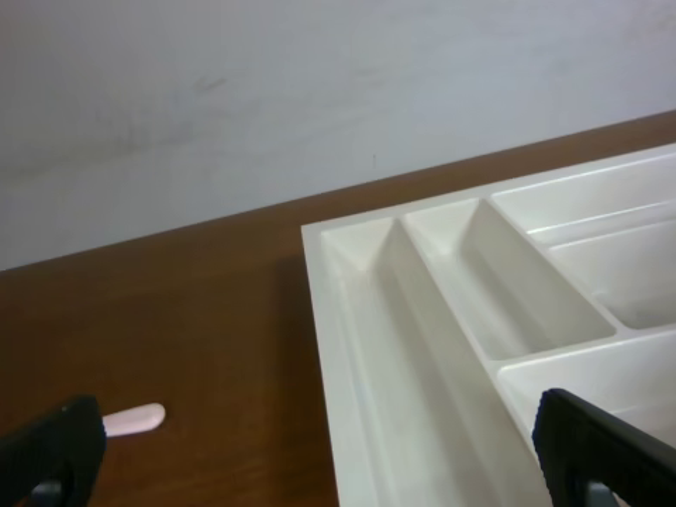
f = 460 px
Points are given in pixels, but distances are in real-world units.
Measured point to point, pixel (520, 152) and pixel (297, 85) are 31 cm apart.
Comparing pixel (297, 85) with pixel (311, 273), the object at greater depth is pixel (297, 85).
The distance from pixel (311, 273) to pixel (633, 202) is 32 cm.
